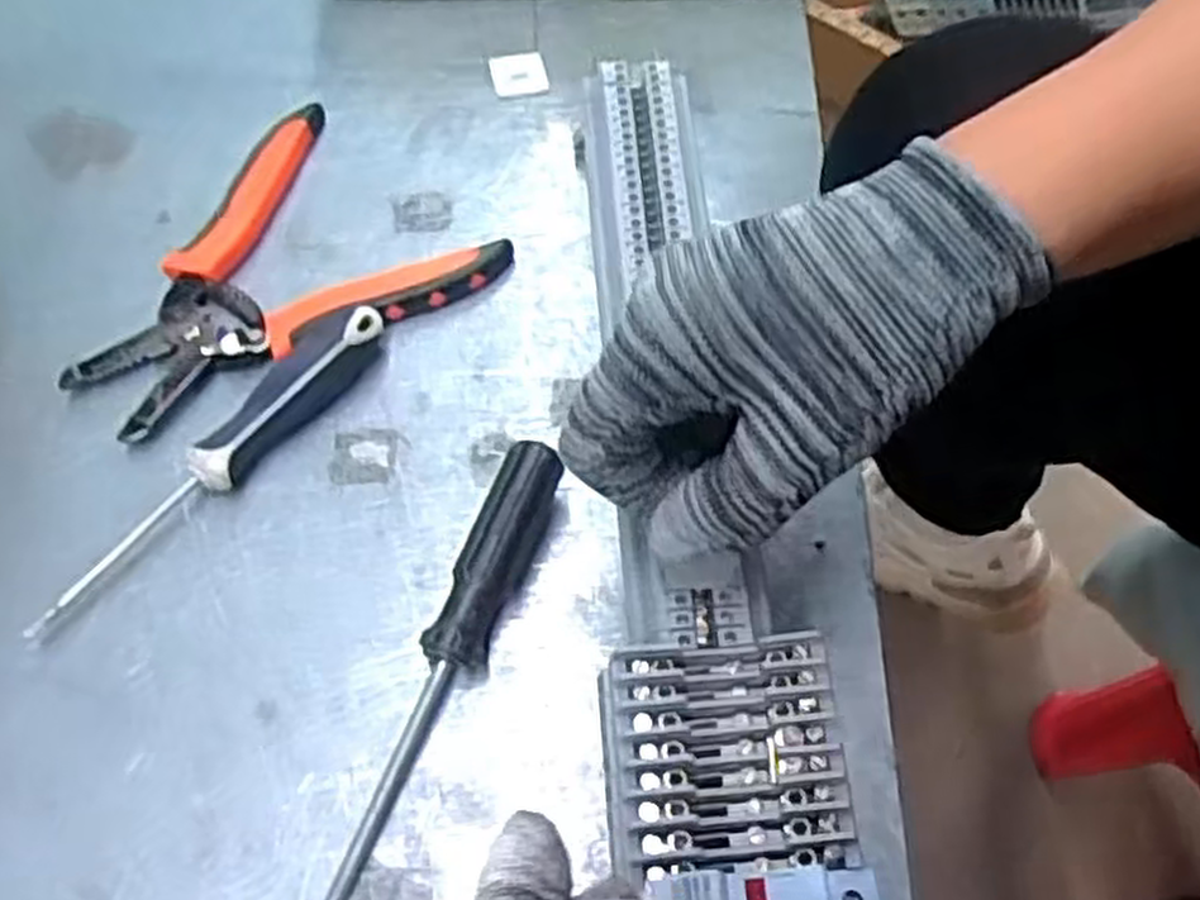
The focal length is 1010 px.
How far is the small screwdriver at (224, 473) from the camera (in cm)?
35.6
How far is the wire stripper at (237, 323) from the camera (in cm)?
39.8
